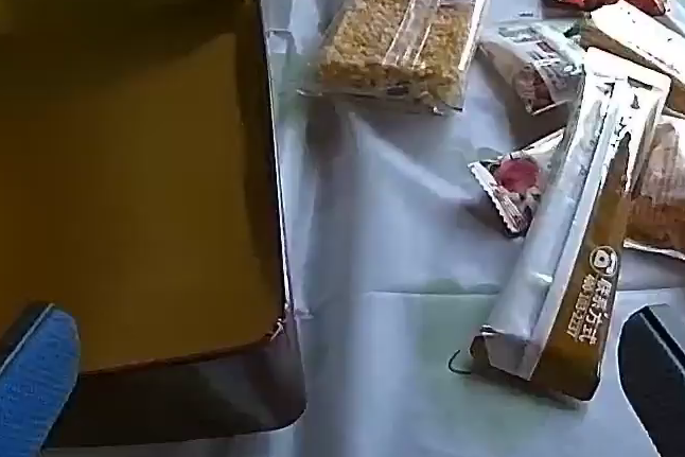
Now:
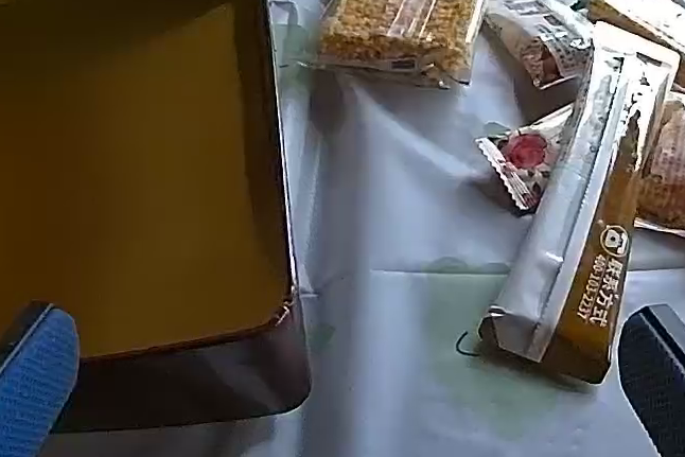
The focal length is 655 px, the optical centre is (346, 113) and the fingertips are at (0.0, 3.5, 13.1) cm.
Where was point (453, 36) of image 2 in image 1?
[447, 63]
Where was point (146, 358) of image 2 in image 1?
[143, 372]
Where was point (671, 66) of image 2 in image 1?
[662, 89]
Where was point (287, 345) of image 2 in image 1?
[283, 361]
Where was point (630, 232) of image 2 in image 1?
[619, 253]
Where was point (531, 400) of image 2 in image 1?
[523, 417]
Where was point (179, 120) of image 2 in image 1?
[180, 146]
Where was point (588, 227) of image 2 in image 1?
[577, 248]
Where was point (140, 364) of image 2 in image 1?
[137, 377]
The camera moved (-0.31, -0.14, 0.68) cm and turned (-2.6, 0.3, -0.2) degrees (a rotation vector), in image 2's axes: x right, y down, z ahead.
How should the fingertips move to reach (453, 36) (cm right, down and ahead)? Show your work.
In image 1: (447, 63)
Lens distortion: small
With the camera's turn undone = (447, 63) rotated by (2.6, -0.3, 0.2) degrees = (444, 33)
Disparity in x = 444 − 453 = -9 px, too small to triangulate
Estimated depth ≈ 29.0 cm
Right of the camera = (x − centre x) × depth ÷ focal length = (453 − 346) × 29.0 ÷ 655 = 4.7 cm
Down from the camera = (y − centre y) × depth ÷ focal length = (36 − 113) × 29.0 ÷ 655 = -3.4 cm
Offset = (right, down, depth) − fingertips = (4.7, -3.4, 29.0) − (0.0, 3.5, 13.1) = (4.7, -6.9, 15.9) cm
If I closed now, would that point be between the fingertips? no
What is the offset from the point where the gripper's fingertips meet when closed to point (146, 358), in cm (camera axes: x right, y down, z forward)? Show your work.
In image 1: (143, 372)
Lens distortion: too large to triangulate
Estimated depth ≈ 14.4 cm
Right of the camera ≈ -4.8 cm
Down from the camera ≈ 5.9 cm
Offset = (right, down, depth) − fingertips = (-4.8, 5.9, 14.4) − (0.0, 3.5, 13.1) = (-4.8, 2.4, 1.3) cm
If I closed now, would that point be between the fingertips? no
